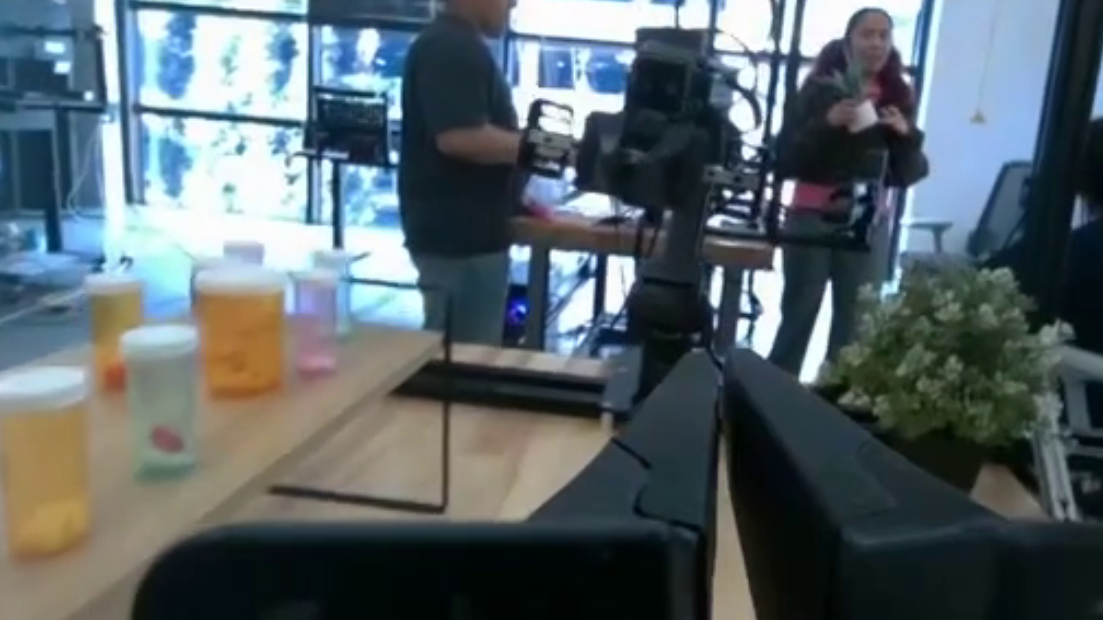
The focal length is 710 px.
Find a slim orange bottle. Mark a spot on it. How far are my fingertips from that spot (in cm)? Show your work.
Where the fingertips would meet: at (716, 382), depth ~ 11.0 cm
Slim orange bottle: at (38, 397), depth ~ 23.6 cm
Ahead = object depth - fingertip depth = 23.6 - 11.0 = 12.6 cm
Right of the fingertips ~ -21.6 cm
Down from the fingertips ~ 2.8 cm
Straight-line distance = sqrt(ahead**2 + right**2 + down**2) = sqrt(12.6**2 + (-21.6)**2 + 2.8**2) = 25.2 cm
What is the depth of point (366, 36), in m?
4.318
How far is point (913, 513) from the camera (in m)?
0.059
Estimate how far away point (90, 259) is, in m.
3.598
